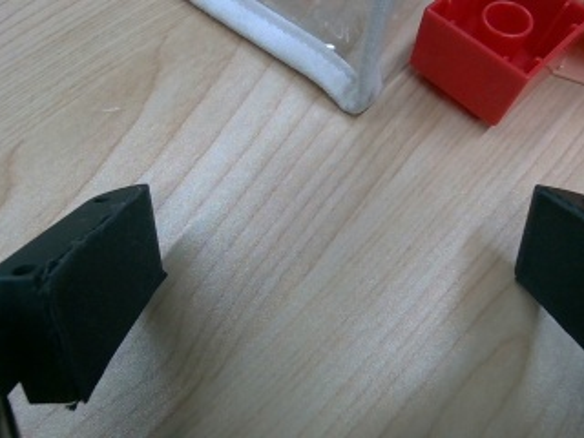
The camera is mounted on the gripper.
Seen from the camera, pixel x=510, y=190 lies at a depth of 4.1 inches.
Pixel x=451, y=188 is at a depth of 4.1 inches.
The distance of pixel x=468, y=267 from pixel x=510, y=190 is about 1.0 inches.
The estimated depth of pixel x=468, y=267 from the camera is 3.8 inches.
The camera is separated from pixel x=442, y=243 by 3.9 inches.
